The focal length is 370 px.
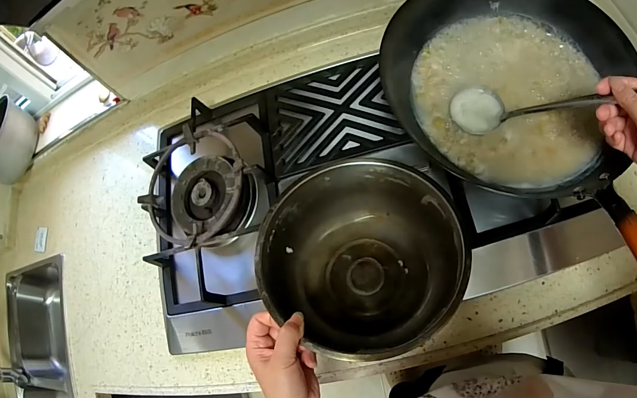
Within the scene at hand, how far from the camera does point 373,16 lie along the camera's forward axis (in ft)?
2.031

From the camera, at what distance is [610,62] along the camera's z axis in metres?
0.325

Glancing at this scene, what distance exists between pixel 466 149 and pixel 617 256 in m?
0.300

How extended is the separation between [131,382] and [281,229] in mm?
464

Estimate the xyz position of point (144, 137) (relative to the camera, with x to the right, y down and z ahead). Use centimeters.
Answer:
(-39.1, -13.4, 74.3)

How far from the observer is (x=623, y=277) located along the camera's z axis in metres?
0.389

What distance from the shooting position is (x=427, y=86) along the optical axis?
443 mm

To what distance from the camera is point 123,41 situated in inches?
22.51

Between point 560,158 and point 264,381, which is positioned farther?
point 560,158

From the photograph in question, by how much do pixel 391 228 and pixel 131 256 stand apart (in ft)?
1.661

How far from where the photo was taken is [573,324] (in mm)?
923

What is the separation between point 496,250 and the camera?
1.859 m

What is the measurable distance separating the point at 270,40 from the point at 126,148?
406 mm

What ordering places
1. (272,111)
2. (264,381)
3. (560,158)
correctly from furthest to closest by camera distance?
(272,111)
(560,158)
(264,381)

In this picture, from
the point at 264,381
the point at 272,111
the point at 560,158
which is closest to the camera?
the point at 264,381

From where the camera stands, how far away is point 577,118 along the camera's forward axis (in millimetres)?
370

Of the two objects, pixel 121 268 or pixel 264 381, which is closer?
pixel 264 381

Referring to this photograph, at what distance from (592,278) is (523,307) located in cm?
11.7

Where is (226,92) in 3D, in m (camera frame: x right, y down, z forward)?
(-0.190, -0.213, 0.706)

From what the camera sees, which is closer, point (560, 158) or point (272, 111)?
point (560, 158)

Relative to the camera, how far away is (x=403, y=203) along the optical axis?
0.484 meters

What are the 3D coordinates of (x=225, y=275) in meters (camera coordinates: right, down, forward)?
(-0.154, 0.123, 0.581)

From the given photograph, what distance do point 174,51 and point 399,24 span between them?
0.450m
